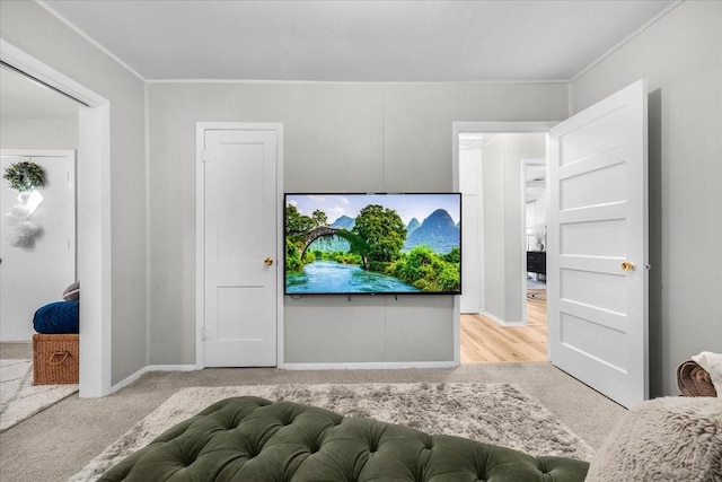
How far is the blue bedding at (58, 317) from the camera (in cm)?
279.3
